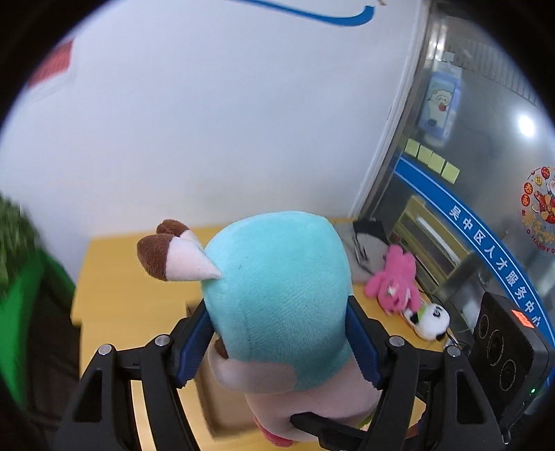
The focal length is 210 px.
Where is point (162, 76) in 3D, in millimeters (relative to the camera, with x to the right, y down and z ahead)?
(-312, -436, 395)

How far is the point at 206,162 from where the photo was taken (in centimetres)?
64.3

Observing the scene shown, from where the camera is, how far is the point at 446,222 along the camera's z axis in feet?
2.336

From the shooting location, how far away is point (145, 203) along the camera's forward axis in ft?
2.121

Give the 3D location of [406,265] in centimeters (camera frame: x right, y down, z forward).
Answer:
(50.7, 11.1, 73.4)

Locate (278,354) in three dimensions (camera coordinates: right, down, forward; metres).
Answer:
(0.000, 0.054, 0.089)

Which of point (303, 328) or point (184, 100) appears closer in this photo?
point (303, 328)

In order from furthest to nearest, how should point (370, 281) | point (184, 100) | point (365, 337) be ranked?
point (370, 281), point (184, 100), point (365, 337)

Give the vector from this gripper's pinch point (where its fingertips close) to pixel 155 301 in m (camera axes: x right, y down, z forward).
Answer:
(-0.374, 0.161, 0.427)

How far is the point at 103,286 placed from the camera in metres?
0.529

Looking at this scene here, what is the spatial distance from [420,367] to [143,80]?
0.708 m

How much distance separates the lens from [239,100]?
1.757 feet

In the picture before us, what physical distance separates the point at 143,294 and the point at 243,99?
67.1cm

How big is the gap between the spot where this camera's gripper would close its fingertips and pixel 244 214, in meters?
0.755

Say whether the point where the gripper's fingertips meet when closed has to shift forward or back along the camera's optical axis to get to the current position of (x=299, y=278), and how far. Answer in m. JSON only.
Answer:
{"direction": "back", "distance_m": 0.041}

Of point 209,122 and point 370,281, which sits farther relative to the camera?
point 370,281

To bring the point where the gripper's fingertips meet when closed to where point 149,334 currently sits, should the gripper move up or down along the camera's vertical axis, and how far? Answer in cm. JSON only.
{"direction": "down", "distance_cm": 23.8}

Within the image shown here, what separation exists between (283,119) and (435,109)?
69.6 centimetres

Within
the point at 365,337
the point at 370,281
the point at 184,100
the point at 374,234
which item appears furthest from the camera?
the point at 374,234

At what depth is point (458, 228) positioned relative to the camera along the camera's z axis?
66.2cm

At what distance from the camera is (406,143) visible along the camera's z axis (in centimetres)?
81.7

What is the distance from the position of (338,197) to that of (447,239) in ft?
1.855

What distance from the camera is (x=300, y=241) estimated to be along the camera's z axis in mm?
96

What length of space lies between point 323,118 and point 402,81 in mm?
438

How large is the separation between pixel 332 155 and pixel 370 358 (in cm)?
84.9

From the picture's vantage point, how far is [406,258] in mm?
760

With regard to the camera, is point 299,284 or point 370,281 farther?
point 370,281
